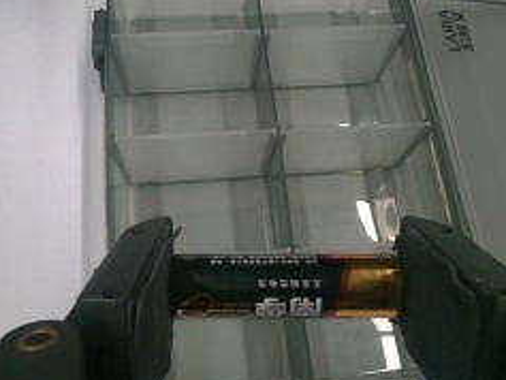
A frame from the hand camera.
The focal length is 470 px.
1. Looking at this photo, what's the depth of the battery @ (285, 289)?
~3.3 inches
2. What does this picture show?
A black gripper holds a black and gold battery above a clear plastic box divided into compartments.
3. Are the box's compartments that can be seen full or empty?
The compartments that can be seen look empty.
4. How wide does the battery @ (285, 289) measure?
~0.4 inches
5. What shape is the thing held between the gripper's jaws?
It is a cylinder.
